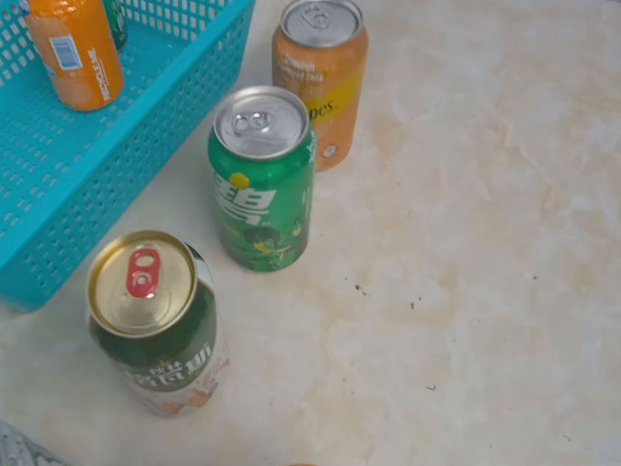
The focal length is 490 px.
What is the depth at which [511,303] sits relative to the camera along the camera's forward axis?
0.35 m

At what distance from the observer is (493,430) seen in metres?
0.31

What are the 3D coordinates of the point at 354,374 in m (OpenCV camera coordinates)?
(0.024, 0.081, 0.319)

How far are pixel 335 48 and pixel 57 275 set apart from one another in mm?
232

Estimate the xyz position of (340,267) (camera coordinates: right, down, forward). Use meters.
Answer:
(0.018, 0.022, 0.356)

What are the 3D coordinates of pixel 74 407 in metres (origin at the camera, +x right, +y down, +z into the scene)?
(-0.149, 0.104, 0.288)

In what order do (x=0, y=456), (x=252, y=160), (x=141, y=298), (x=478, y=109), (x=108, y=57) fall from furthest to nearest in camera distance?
(x=478, y=109) > (x=108, y=57) > (x=252, y=160) > (x=141, y=298) > (x=0, y=456)

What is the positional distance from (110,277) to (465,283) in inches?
9.49

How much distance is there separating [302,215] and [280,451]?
130mm

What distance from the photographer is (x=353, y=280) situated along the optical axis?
35.2 centimetres

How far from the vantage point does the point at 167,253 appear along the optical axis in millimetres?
223

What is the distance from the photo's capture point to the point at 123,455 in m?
0.28

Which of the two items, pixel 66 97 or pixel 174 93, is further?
pixel 66 97

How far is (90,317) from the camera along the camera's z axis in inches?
8.17

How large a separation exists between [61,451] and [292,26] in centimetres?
28.7

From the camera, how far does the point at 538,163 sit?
41.8 cm

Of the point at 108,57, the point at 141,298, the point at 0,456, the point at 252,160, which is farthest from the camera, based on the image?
the point at 108,57

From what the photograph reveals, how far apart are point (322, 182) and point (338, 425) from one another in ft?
0.56

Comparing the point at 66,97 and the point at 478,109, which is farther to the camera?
the point at 478,109

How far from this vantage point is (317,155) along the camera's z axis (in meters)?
0.38

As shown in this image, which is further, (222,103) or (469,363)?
(469,363)

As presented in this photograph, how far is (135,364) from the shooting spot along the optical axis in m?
0.21

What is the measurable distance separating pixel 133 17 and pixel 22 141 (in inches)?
6.47
